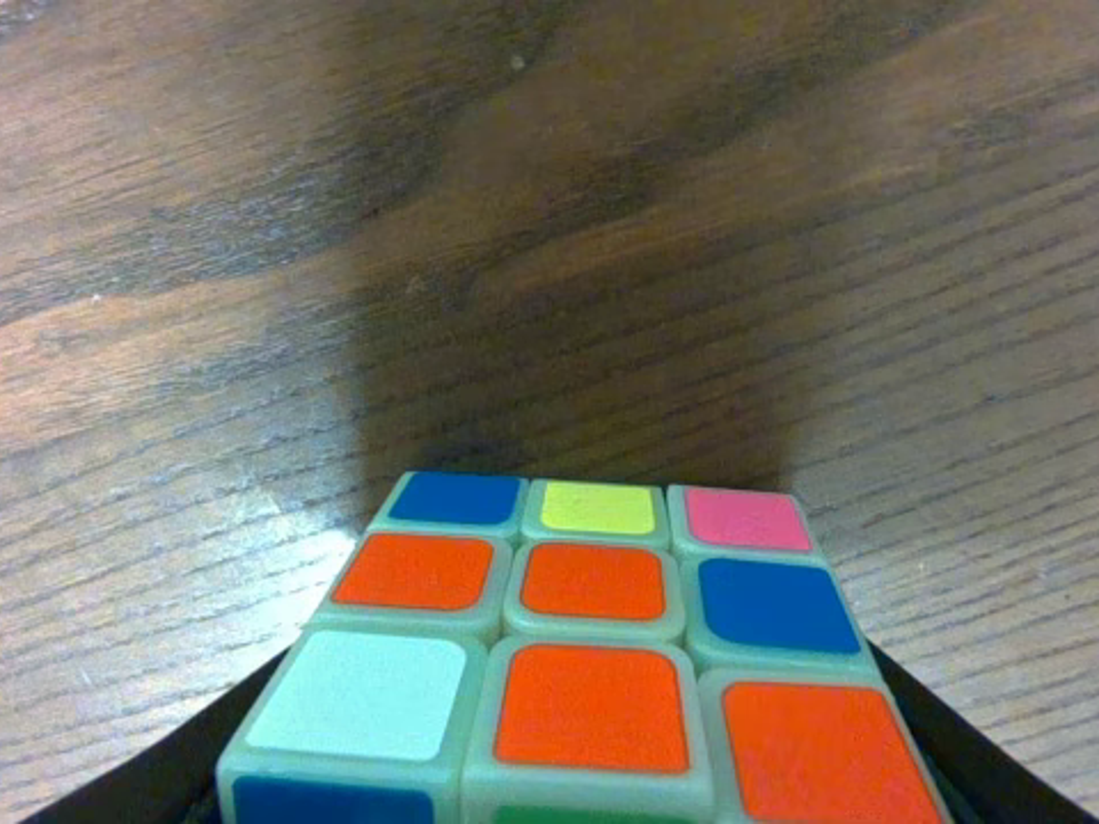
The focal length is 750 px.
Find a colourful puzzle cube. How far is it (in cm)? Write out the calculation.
Location: (591, 591)
Edge pixels: (509, 588), (679, 594)
Size in pixels = √((679 − 509)² + (594 − 588)²) = 170 px
True size ≈ 1.8 cm
Distance = focal length × true size / size in pixels = 750 × 1.8 / 170 = 7.9 cm
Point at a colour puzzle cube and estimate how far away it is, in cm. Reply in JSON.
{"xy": [580, 660], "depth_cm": 7.0}
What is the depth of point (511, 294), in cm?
10.0
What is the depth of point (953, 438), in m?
0.106
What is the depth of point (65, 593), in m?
0.113
